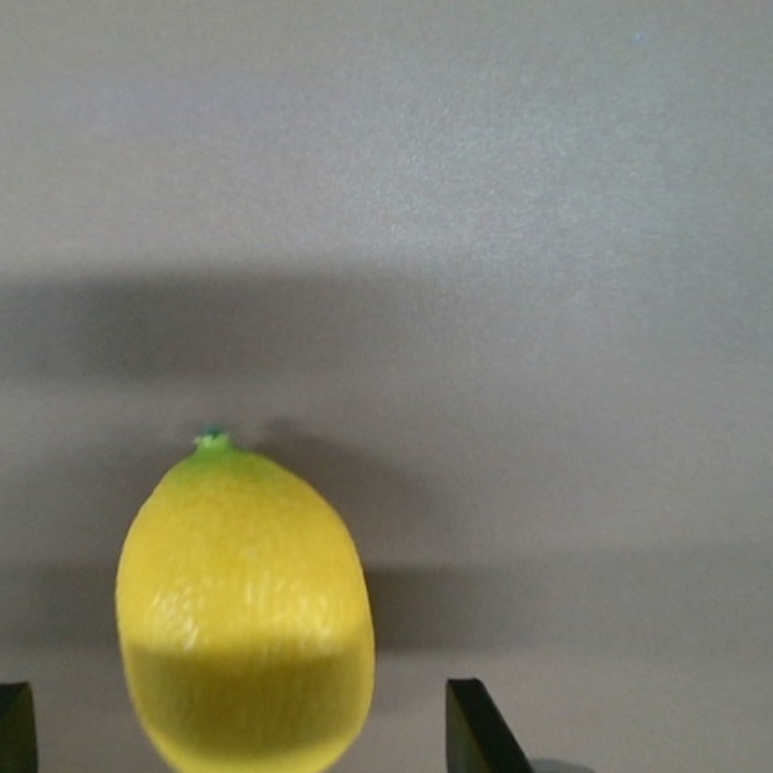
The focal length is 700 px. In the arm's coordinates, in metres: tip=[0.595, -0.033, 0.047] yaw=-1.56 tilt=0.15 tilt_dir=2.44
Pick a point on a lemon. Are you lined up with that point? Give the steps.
Lemon: at (246, 616)
Going straight down, the gripper lands at: (242, 690)
Error right in the image ≈ 0.002 m
Error up in the image ≈ 0.021 m
Image right, in the arm's axes = (cos(yaw), sin(yaw)) = (cos(-1.56), sin(-1.56)) = (0.011, -1.000)
Image up, in the arm's axes = (-sin(yaw), cos(yaw)) = (1.000, 0.011)
Move = error right · image right + error up · image up = 0.002 · (0.011, -1.000) + 0.021 · (1.000, 0.011) = (0.021, -0.002) m
Goal = tip + move = (0.595, -0.033) + (0.021, -0.002) = (0.616, -0.035) m
Distance to move = √(0.021² + (-0.002)²) = 0.021 m
Lined up (within 0.02 m)? 0.021 ≥ 0.02, so no
